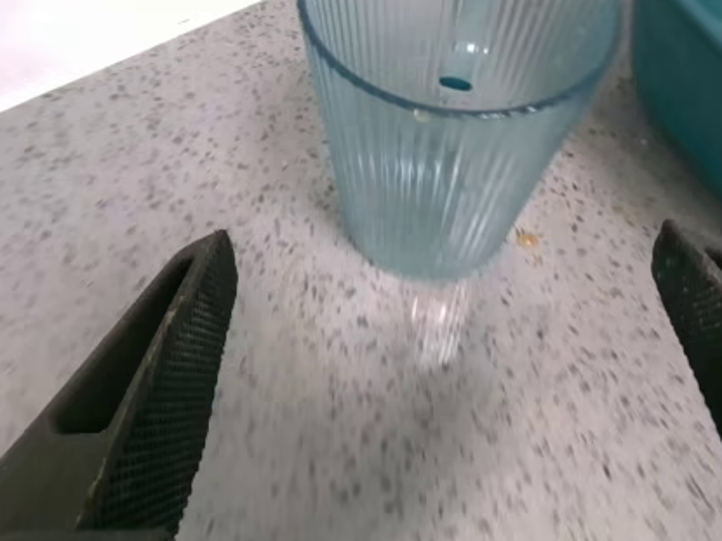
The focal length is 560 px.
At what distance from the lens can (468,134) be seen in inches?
5.12

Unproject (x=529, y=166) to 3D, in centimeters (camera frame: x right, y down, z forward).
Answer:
(4.6, -2.8, 14.9)

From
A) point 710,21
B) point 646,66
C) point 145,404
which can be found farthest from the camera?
point 646,66

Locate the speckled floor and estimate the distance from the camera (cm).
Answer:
(86, 200), 23.7 cm

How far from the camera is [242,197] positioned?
237mm

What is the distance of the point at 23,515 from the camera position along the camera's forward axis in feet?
0.220

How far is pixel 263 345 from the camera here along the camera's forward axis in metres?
0.209

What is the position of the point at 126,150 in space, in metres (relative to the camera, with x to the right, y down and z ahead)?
(-0.100, -0.051, 0.247)

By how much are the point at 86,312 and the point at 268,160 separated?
9.3cm

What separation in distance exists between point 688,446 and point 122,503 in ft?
0.623

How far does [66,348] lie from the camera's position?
21.1 cm

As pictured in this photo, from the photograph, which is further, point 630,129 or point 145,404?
point 630,129

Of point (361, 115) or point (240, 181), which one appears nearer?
point (361, 115)

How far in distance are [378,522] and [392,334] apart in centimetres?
6.4

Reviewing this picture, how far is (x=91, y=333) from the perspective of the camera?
0.213 meters

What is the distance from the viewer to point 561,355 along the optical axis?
0.672 ft

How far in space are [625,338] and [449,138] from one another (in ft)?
0.407

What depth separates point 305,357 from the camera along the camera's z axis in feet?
0.680
